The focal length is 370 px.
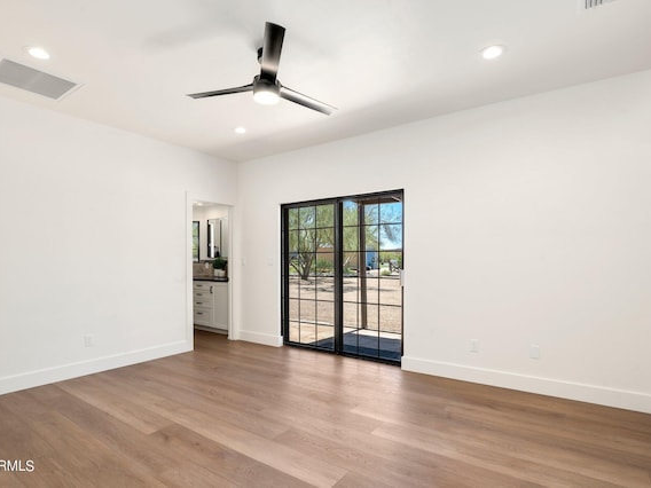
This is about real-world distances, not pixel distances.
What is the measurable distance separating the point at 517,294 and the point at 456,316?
0.64m

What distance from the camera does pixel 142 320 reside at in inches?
183

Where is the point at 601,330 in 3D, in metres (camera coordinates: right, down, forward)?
(2.39, 0.75, 3.28)

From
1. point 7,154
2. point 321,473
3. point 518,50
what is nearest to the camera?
point 321,473

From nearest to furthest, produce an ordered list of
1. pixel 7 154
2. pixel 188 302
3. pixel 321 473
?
1. pixel 321 473
2. pixel 7 154
3. pixel 188 302

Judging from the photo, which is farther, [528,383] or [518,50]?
[528,383]

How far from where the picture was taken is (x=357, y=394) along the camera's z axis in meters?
3.50

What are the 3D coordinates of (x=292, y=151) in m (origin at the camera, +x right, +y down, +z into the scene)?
(-0.48, -1.34, 5.41)

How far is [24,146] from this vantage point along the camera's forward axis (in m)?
3.68

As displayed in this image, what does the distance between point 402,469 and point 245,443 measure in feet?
3.49

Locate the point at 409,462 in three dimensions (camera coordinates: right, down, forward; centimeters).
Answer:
(53, 137, 235)

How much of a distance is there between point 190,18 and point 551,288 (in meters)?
3.67

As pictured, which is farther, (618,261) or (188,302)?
(188,302)

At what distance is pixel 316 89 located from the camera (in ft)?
11.2

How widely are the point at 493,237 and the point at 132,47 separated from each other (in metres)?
3.58

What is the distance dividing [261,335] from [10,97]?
407cm

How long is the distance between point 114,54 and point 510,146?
3588 millimetres

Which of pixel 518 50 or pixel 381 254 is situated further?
pixel 381 254

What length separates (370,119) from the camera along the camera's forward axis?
420cm

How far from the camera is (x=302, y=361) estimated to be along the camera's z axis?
465cm

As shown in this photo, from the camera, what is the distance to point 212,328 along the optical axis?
6.51 m

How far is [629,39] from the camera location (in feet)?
8.81

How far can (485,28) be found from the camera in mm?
2525
